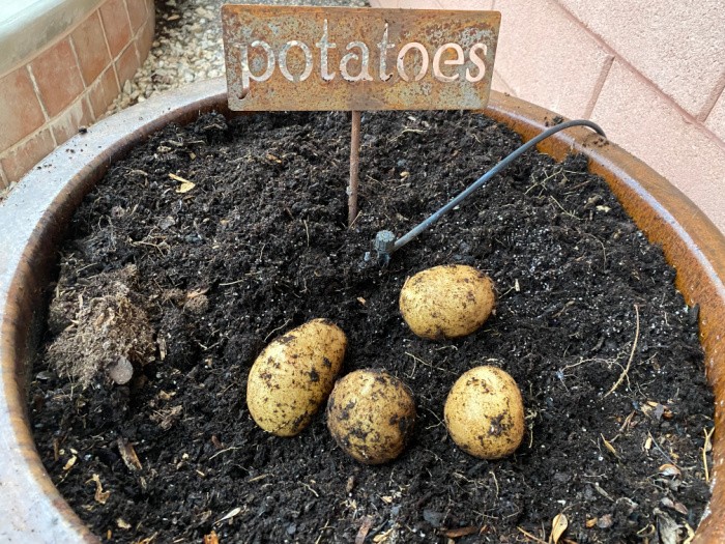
Tell me the distance between the camera and the dry root clump. Reply in plain English.
The dry root clump sits 638 mm from the camera.

How much is the width of the potato @ (295, 376)? Reply in plain English.
Width-wise, the potato @ (295, 376) comes in at 57 mm.

What's the dry root clump's width? Reply in plain English.
To fit around the dry root clump, the fingers should spread 81 mm.

What's the physical length of the potato @ (295, 376)? Reply in plain English.
The object referred to as the potato @ (295, 376) is roughly 91 mm long.

